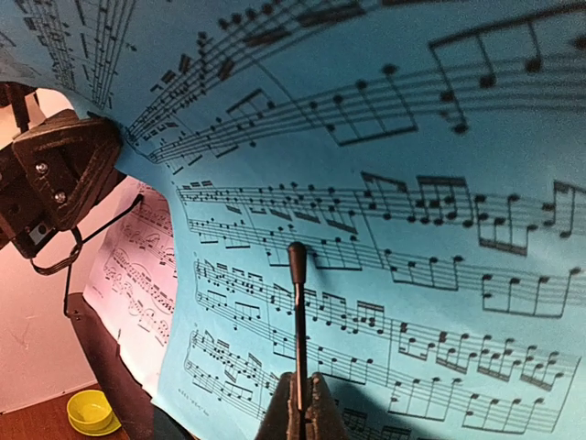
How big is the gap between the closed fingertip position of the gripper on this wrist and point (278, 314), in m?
0.030

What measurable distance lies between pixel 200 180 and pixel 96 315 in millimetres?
206

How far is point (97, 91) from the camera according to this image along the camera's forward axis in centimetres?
10.5

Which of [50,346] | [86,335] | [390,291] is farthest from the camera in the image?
[50,346]

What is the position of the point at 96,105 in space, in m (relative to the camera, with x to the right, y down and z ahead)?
(-0.092, -0.051, 0.116)

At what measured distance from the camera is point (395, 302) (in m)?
0.082

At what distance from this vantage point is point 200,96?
0.081 meters

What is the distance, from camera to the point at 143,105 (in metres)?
0.100

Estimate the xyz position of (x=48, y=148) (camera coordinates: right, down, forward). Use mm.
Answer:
(-143, -39, 135)

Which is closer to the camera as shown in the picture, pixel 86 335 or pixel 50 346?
pixel 86 335

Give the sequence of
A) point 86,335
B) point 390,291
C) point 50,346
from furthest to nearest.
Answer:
point 50,346, point 86,335, point 390,291

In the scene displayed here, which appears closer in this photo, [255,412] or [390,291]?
[390,291]

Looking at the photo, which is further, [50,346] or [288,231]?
[50,346]

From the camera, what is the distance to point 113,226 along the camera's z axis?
0.259m

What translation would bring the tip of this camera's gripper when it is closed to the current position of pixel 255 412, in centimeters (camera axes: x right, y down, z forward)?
(-2.0, 2.9, 2.4)

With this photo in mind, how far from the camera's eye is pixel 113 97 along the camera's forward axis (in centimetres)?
10.4

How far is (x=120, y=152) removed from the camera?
0.137 meters

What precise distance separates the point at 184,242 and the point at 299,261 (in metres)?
0.082

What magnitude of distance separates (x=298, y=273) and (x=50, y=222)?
169 millimetres

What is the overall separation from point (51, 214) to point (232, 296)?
127 mm

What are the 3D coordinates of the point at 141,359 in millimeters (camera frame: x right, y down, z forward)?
(-108, 98, 181)

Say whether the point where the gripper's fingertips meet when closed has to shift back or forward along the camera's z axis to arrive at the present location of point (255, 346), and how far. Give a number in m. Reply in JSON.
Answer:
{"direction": "forward", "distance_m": 0.030}

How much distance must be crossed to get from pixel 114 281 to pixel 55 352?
0.655 meters

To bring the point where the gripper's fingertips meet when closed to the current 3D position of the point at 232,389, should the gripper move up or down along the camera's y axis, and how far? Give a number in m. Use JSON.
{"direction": "down", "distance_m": 0.024}

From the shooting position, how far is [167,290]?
193mm

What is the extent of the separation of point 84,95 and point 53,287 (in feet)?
2.379

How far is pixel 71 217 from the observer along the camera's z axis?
0.152m
